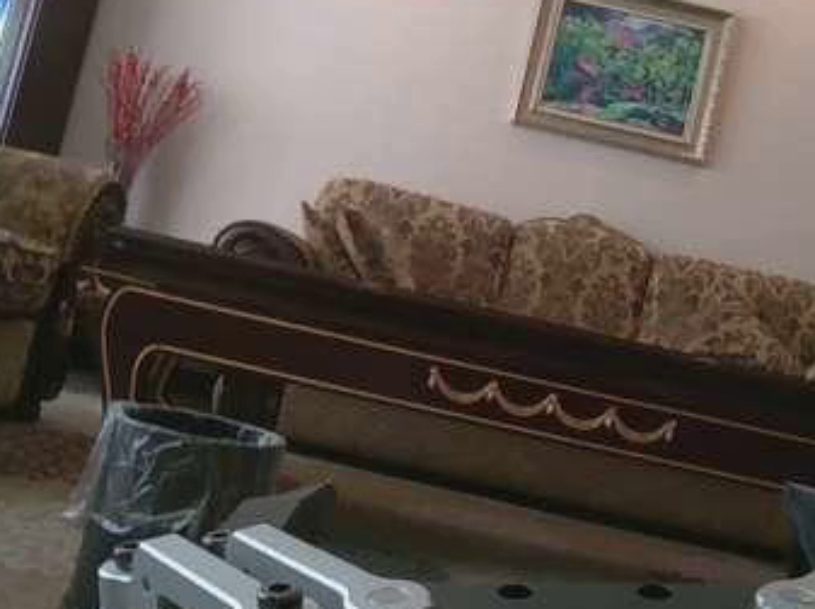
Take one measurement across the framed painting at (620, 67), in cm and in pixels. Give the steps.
True span: about 77.3 cm
Edge pixels: (532, 47), (716, 89)
Span in pixels = sqrt((716 - 532)^2 + (89 - 47)^2) = 189 px
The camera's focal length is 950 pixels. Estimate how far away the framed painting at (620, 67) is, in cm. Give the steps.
Distance = focal length * true span / span in pixels = 950 * 77.3 / 189 = 388.5 cm
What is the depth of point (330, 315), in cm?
172.6
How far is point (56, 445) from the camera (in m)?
2.179
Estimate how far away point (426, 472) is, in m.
2.883
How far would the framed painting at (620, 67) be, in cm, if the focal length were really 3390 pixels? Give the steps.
Distance = focal length * true span / span in pixels = 3390 * 77.3 / 189 = 1386.5 cm
